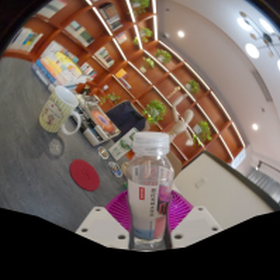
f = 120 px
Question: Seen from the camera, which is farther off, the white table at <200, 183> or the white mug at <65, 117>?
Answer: In terms of distance to the camera, between the white table at <200, 183> and the white mug at <65, 117> the larger belongs to the white table.

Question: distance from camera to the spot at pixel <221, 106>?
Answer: From where the picture was taken, the spot at pixel <221, 106> is about 2.07m away.

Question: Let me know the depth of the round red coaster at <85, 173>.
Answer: From the viewpoint of this photo, the round red coaster at <85, 173> is 0.27m away.

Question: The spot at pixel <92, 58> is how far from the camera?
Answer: From the lens, the spot at pixel <92, 58> is about 1.68m away.

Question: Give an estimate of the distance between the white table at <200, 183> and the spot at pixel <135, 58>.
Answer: Taking depth into account, the white table at <200, 183> and the spot at pixel <135, 58> are 2.65m apart.

